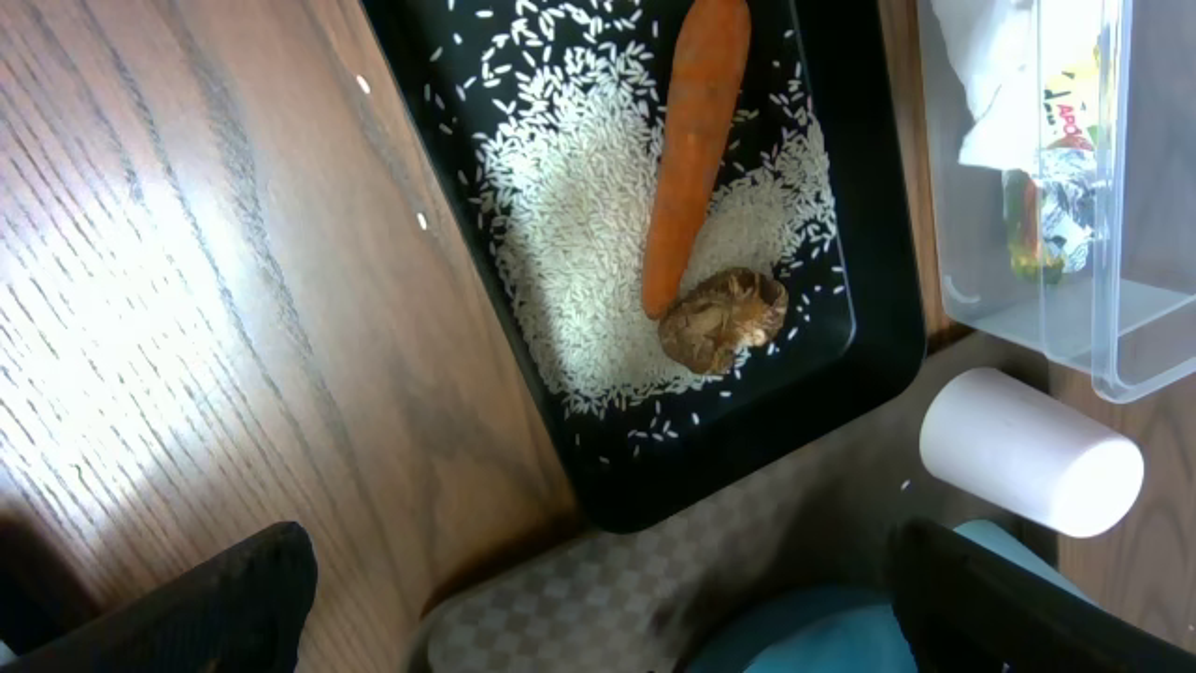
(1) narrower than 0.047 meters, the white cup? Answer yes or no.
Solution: No.
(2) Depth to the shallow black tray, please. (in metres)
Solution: 0.327 meters.
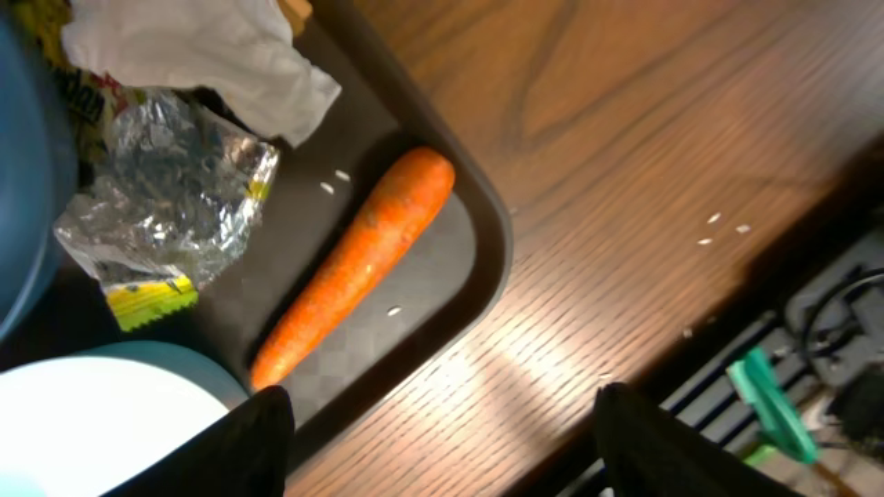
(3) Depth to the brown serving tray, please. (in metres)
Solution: 0.226 meters.
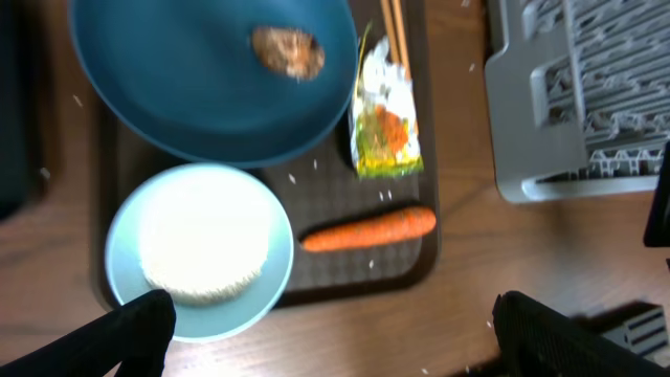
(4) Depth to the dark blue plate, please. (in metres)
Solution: 0.271 meters.
